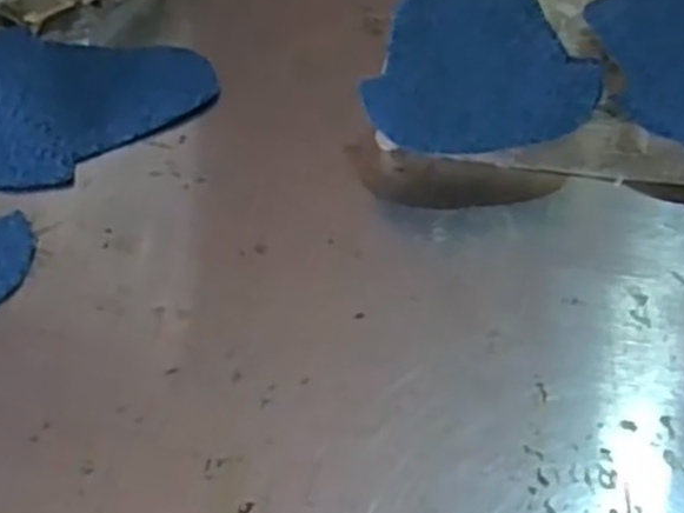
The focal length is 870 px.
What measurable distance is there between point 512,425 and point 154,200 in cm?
24.4

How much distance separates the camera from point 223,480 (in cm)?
38.4

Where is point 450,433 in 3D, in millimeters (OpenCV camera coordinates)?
(48, 79, 383)

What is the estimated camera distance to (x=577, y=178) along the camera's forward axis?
48.5 centimetres

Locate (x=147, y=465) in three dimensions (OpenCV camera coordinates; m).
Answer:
(-0.086, 0.093, 0.393)

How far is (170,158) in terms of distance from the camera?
0.529 metres

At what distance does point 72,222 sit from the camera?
50.0 cm

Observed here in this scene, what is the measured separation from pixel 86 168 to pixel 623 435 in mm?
343

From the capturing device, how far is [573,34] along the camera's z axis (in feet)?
1.746

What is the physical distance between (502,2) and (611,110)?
112 mm

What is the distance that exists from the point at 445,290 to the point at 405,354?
43 millimetres

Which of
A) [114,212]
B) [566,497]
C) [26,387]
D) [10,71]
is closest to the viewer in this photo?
[566,497]

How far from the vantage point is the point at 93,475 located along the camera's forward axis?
1.287ft

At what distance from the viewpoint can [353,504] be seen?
14.41 inches

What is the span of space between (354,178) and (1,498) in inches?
9.56

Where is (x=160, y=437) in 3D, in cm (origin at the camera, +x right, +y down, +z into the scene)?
(-8.2, 8.2, 40.1)

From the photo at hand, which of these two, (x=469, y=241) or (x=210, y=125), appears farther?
(x=210, y=125)

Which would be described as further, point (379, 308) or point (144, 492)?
point (379, 308)

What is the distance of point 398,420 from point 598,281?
0.127 metres

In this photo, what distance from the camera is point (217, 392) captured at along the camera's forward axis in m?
0.413

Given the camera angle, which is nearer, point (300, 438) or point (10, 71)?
point (300, 438)

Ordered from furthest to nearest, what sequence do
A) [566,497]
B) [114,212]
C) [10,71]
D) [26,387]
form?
[10,71] → [114,212] → [26,387] → [566,497]

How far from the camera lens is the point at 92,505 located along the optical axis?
38.3cm
